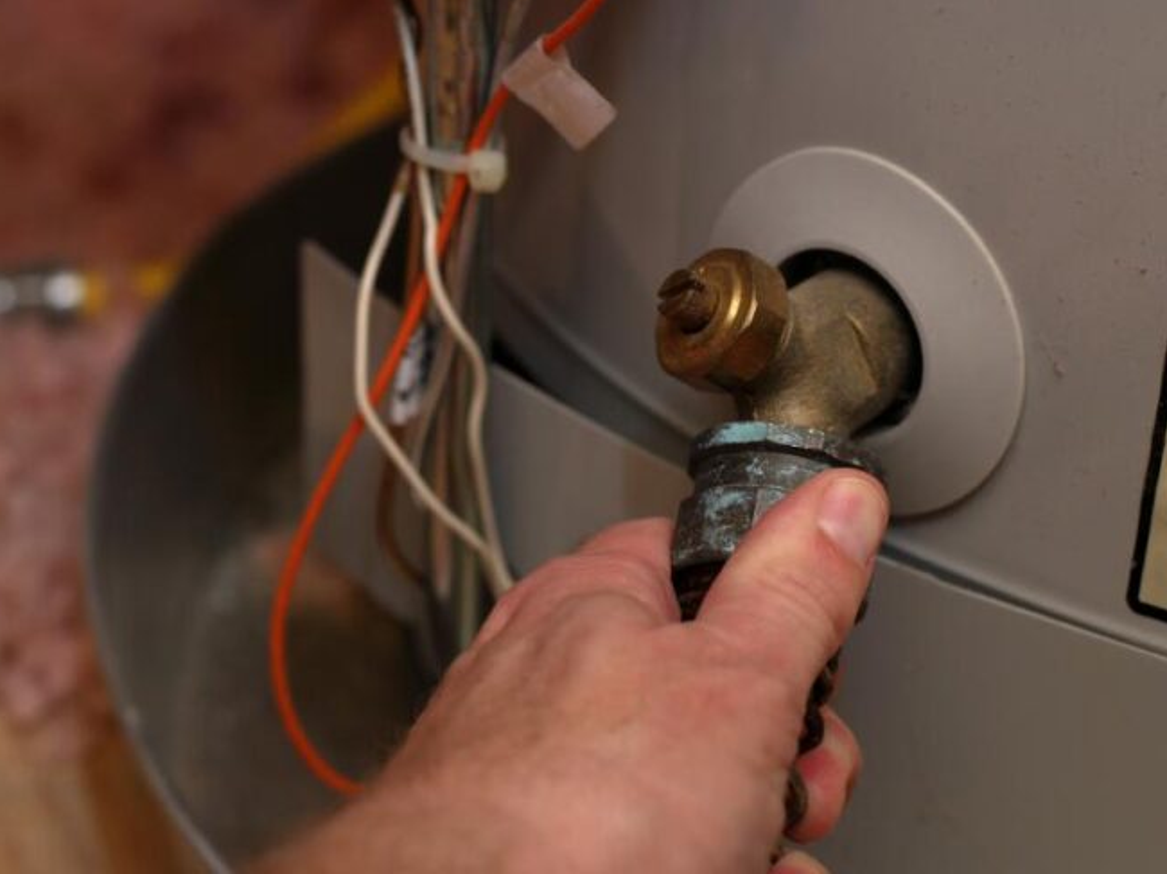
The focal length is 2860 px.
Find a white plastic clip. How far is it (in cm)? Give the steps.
Position in the image: (559, 94)
Edges: (517, 58), (602, 131)
Size in the image = √((602 - 517)² + (131 - 58)²) = 112 px
Real size ≈ 2.5 cm
Distance from the camera = focal length · real size / size in the image = 2860 · 2.5 / 112 = 63.8 cm
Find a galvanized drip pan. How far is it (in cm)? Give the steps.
Position in the image: (237, 530)
Edges: (227, 862), (254, 205)
Size in the image = √((254 - 227)² + (862 - 205)²) = 658 px
Real size ≈ 19.9 cm
Distance from the camera = focal length · real size / size in the image = 2860 · 19.9 / 658 = 86.5 cm
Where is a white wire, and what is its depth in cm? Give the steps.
Position in the image: (451, 307)
Edges: (395, 9), (500, 578)
Size in the image = √((500 - 395)² + (578 - 9)²) = 579 px
Real size ≈ 14.1 cm
Distance from the camera = focal length · real size / size in the image = 2860 · 14.1 / 579 = 69.6 cm
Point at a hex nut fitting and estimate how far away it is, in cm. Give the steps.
Position in the image: (722, 322)
Edges: (683, 379), (763, 262)
Size in the image = √((763 - 683)² + (379 - 262)²) = 142 px
Real size ≈ 3.0 cm
Distance from the camera = focal length · real size / size in the image = 2860 · 3.0 / 142 = 60.4 cm
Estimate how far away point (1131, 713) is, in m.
0.616
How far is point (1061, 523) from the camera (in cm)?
62.1
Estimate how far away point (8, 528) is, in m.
0.946
